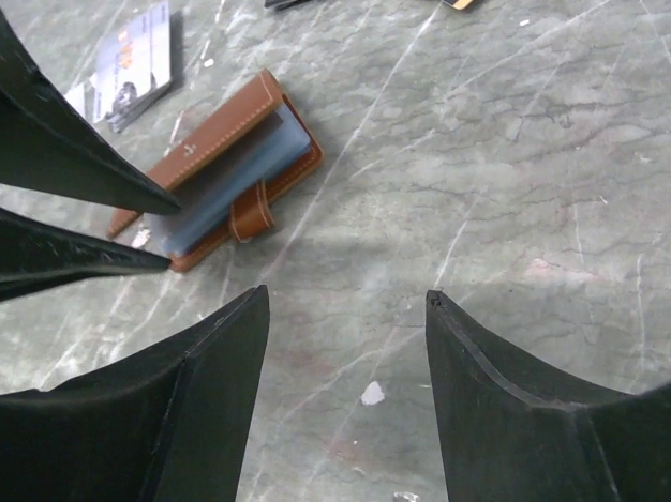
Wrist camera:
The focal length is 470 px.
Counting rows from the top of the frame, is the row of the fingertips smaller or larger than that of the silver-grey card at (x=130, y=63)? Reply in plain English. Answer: The row number is larger for the fingertips.
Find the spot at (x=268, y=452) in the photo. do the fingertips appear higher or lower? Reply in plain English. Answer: In the photo, the fingertips appear higher than the spot at (x=268, y=452).
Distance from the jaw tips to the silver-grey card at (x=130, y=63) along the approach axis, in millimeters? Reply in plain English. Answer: The forward offset of the silver-grey card at (x=130, y=63) from the gripper's fingertips along the tool axis is 231 mm.
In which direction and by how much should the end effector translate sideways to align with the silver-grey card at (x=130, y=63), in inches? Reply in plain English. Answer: The horizontal offset in the image from the tool tip to the silver-grey card at (x=130, y=63) is 6.4 in to the left.
